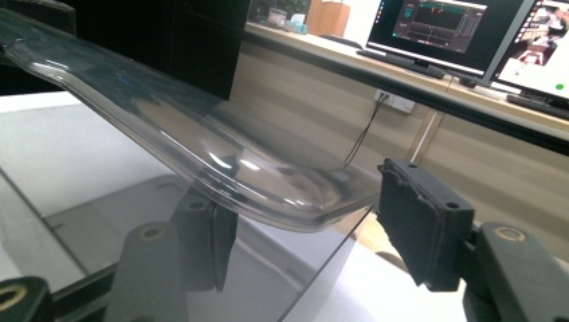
**At what distance from the camera does the point at column 415, row 228 appear in metres? Reply in plain English.**
It's about 0.081 metres away.

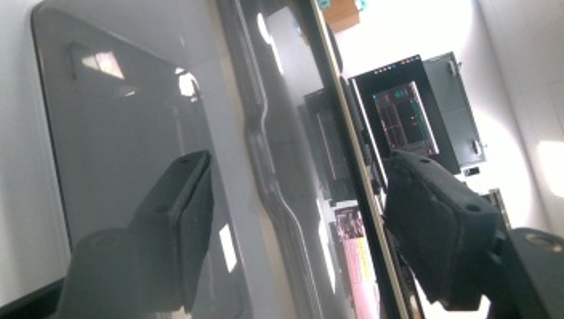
**At what distance from the camera does the point at column 508, row 85 appear in metres? Reply in plain English.**
It's about 3.723 metres away.

